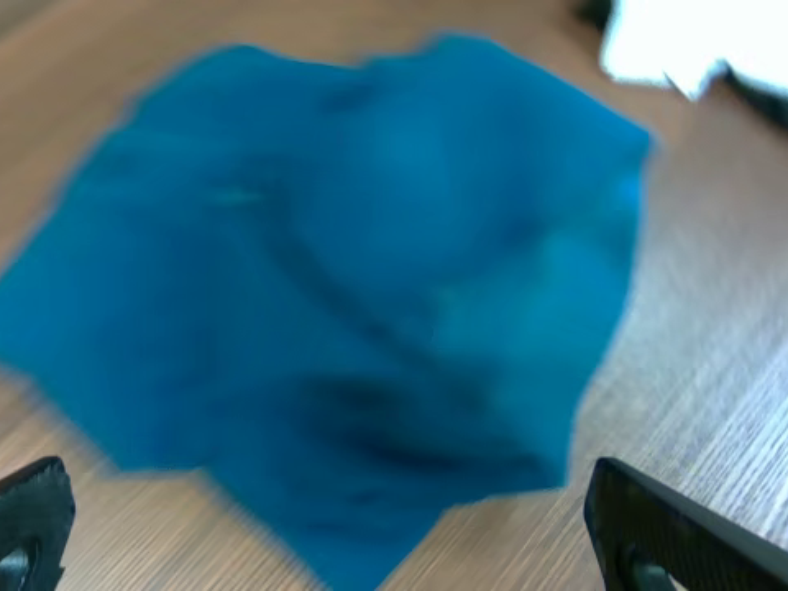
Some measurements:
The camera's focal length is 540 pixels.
sideways and vertical correction to aim the gripper at the white garment at <783, 41>? A rough figure will do.
Right: 10 in, up: 3 in
By how much should the gripper move forward to bring its tips level with the white garment at <783, 41>? A rough figure will do.
10 in
